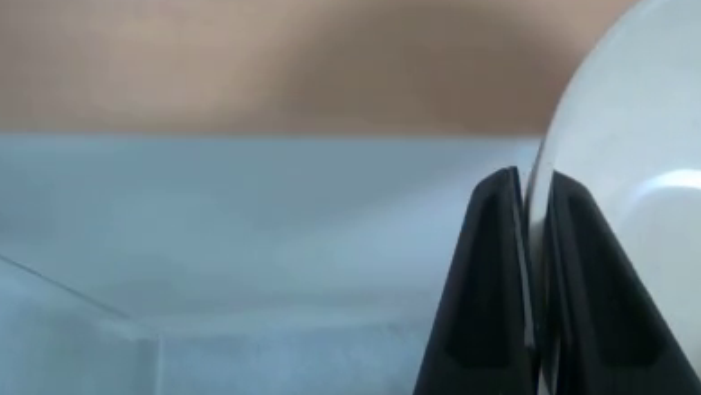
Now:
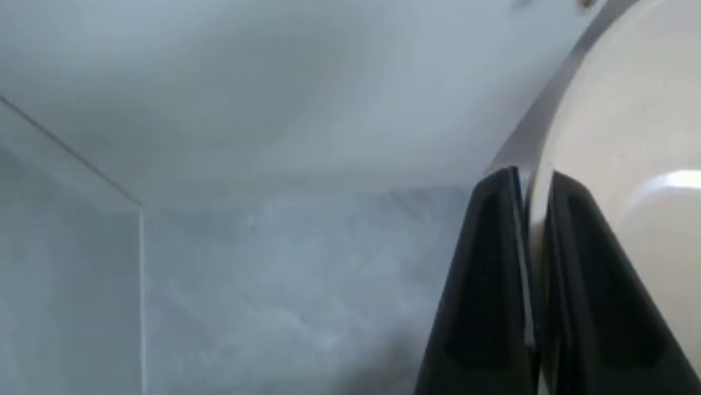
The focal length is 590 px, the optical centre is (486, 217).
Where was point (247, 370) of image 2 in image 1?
out of view
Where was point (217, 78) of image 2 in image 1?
[248, 290]
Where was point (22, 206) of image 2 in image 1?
[77, 360]
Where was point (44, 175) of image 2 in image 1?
[95, 332]
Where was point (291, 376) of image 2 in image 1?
out of view
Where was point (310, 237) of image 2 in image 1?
[309, 357]
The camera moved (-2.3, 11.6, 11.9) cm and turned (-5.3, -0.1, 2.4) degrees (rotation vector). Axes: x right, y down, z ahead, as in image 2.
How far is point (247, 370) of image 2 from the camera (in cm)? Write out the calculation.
Same point in image 1: out of view, so can't triangulate
Depth by eye ≈ 75.2 cm
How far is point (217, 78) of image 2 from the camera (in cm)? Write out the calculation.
Same point in image 1: (248, 290)
Lens distortion: small
With the camera's turn undone = (248, 290) rotated by (5.3, 0.1, -2.4) degrees = (253, 245)
Disparity in y = 245 − 78 = 167 px
Pixels from centre = 245 − 217 = 28 px
Depth = (focal length × move down − pixels from centre × move ahead) ÷ disparity = (590 × 11.6 − 28 × 11.9) ÷ 167 = (6844 − 333.2) ÷ 167 = 6510.8 ÷ 167 = 39.0 cm
